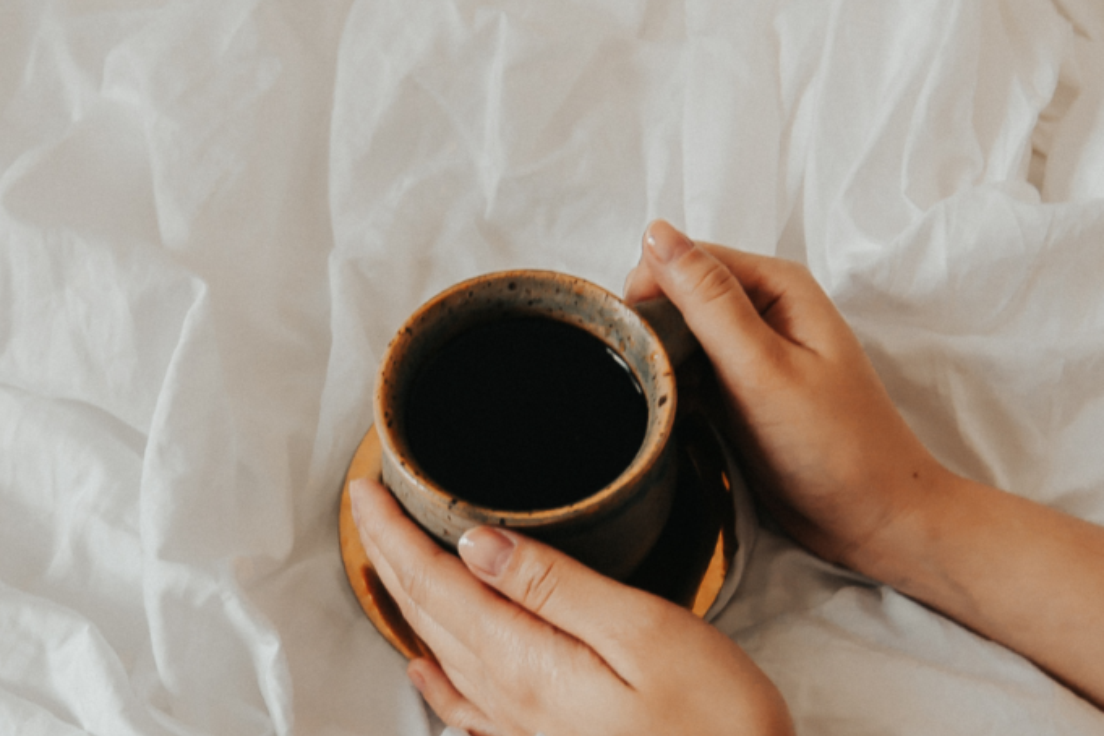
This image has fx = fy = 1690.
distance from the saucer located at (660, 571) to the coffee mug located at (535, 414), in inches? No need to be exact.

Approximately 3 inches.

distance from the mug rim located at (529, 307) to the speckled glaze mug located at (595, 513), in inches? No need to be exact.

Approximately 3 inches.

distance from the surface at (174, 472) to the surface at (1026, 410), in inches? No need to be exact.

Approximately 11 inches.

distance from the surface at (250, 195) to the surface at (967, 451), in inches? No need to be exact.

Approximately 10 inches.

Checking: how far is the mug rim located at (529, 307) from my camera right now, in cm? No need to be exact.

Approximately 50 centimeters.

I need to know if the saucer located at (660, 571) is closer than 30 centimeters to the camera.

No.

